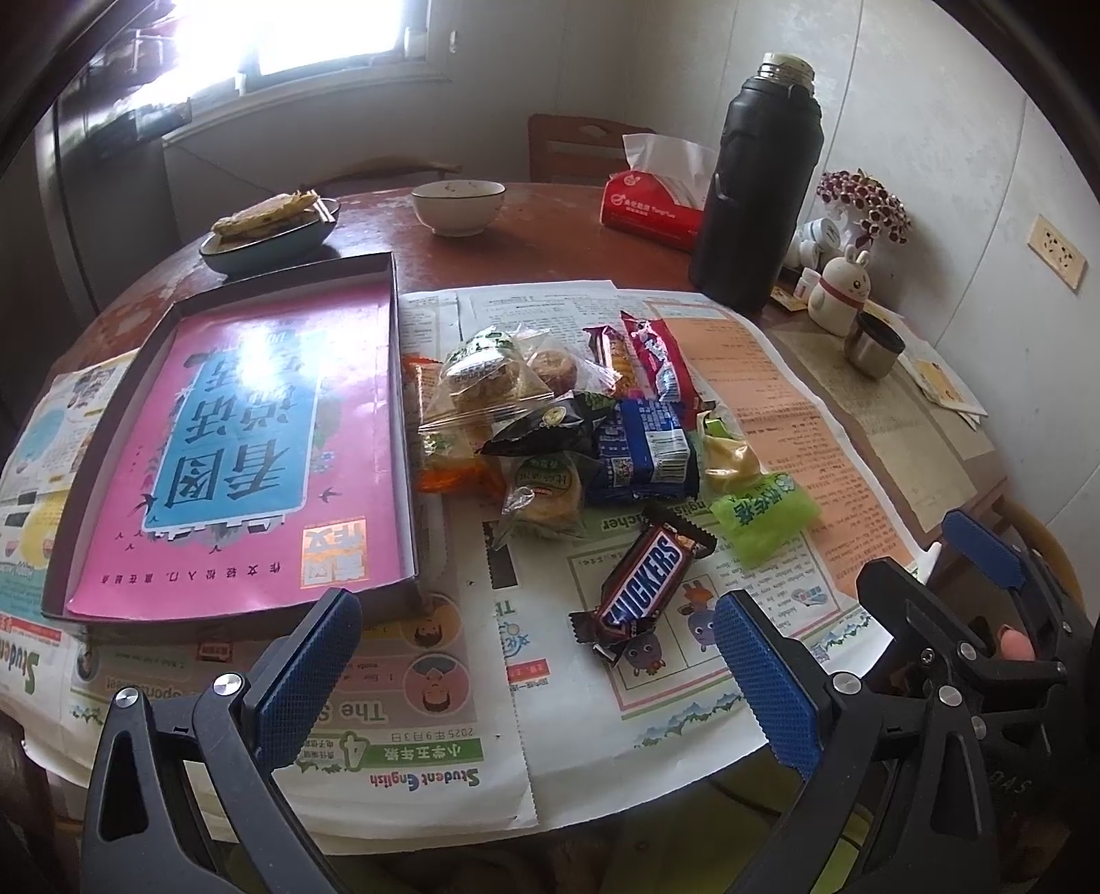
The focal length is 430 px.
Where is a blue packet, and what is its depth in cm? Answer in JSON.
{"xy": [647, 457], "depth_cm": 21.2}
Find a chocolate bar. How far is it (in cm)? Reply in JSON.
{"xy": [647, 575], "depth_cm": 17.5}
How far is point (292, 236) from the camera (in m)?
0.34
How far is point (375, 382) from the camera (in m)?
0.25
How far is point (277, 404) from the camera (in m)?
0.23
